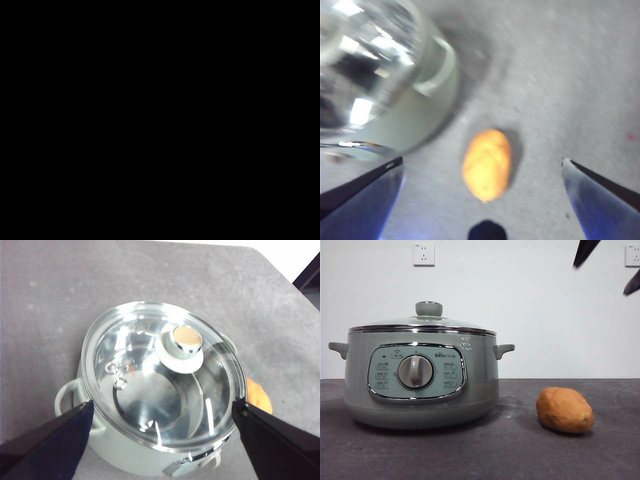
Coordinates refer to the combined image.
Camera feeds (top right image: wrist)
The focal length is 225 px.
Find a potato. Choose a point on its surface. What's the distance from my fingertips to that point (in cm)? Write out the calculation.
Where the fingertips would meet: pixel (483, 162), depth: about 13.4 cm
Potato: pixel (487, 164), depth: about 28.9 cm
Ahead = object depth - fingertip depth = 28.9 - 13.4 = 15.5 cm
Right of the fingertips: about 0.5 cm
Down from the fingertips: about 3.2 cm
Straight-line distance = sqrt(ahead^2 + right^2 + down^2) = sqrt(15.5^2 + 0.5^2 + 3.2^2) = 15.8 cm
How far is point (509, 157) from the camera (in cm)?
29.9
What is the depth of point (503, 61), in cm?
39.2
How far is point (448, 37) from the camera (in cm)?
44.2
